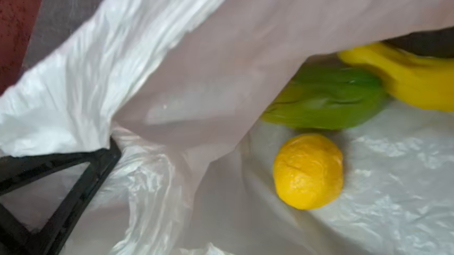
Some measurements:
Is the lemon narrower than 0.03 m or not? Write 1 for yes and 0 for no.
0
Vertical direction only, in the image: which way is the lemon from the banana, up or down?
Down
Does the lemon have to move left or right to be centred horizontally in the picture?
Left
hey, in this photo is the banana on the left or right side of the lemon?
Right
